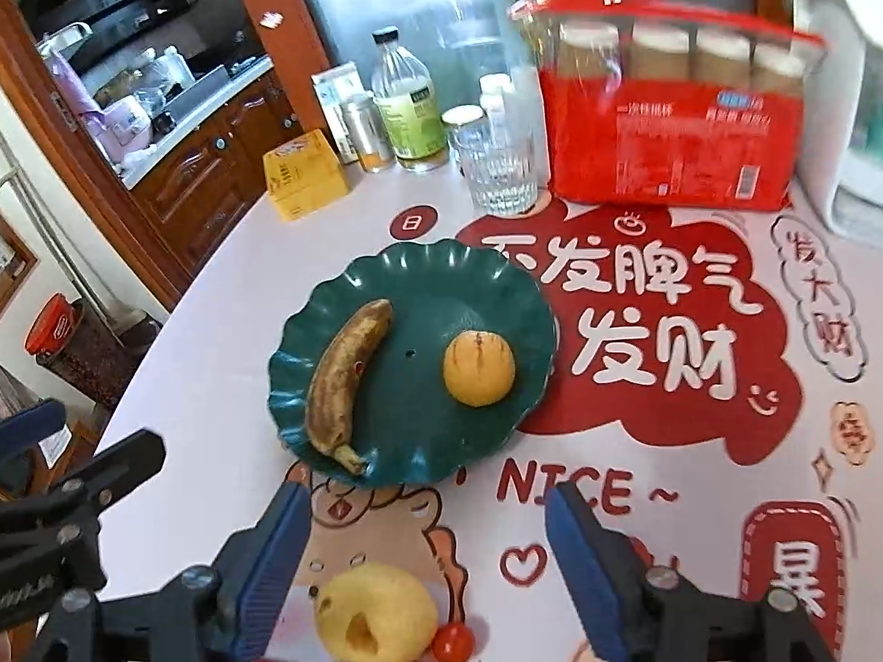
Perspective aside, which is larger in reality, the apple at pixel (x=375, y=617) or the green plate at pixel (x=411, y=434)?
the green plate

Measured from the camera's view, what's the offset of the apple at pixel (x=375, y=617) from the cherry tomato at pixel (x=452, y=647) in left/right, up/down and forward/back?
1.7 inches left, 1.1 inches up and 0.4 inches back

The green plate at pixel (x=411, y=434) doesn't move, so does the apple have to travel farther from the camera or closer to the camera to get to it?
farther

Does the round yellow melon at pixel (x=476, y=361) measure narrower than 3 inches? Return a boolean.
true

where is the round yellow melon at pixel (x=476, y=361) relative to the green plate at pixel (x=411, y=434) in camera left/right, up/down, forward/back terms?
1.7 inches right, 2.1 inches up and 1.4 inches back

